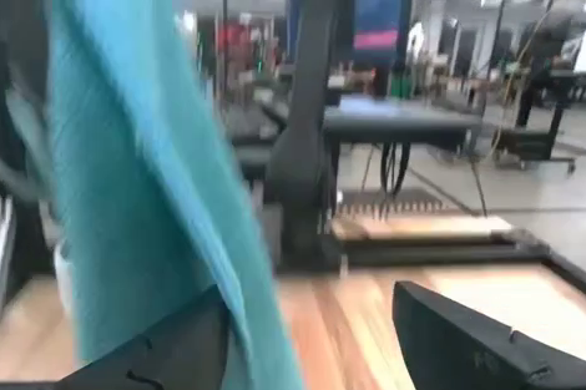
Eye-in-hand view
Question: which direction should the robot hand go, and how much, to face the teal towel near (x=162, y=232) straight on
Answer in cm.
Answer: 3.9 to the left; 1.8 up

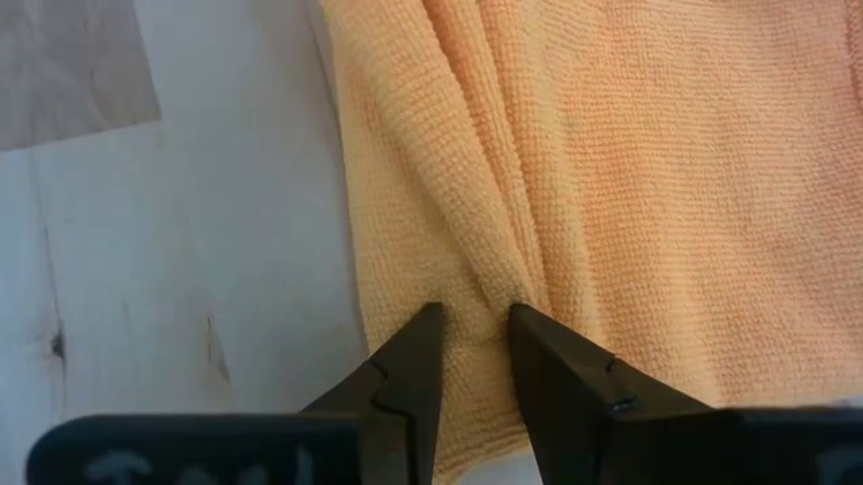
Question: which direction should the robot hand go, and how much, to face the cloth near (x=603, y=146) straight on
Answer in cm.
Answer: 3.7 to the right; 3.9 up

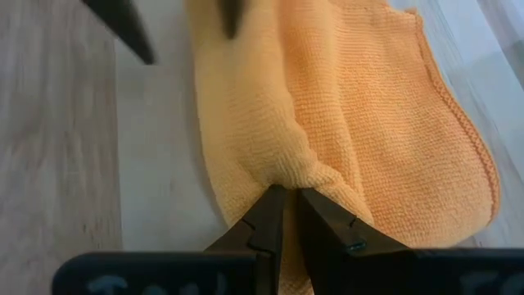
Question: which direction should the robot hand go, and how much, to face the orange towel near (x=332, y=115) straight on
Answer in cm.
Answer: 2.0 to the right; 2.8 up

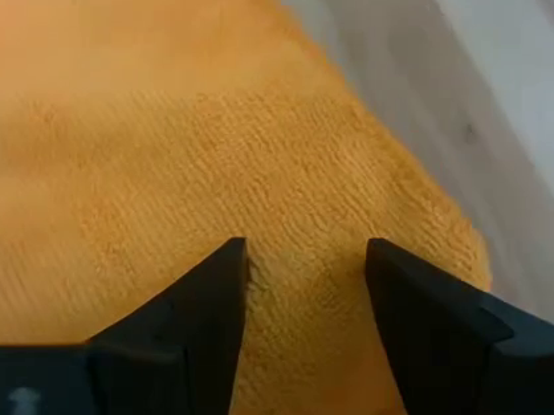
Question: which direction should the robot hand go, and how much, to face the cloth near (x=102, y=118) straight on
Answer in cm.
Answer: 5.9 to the left; 3.0 up

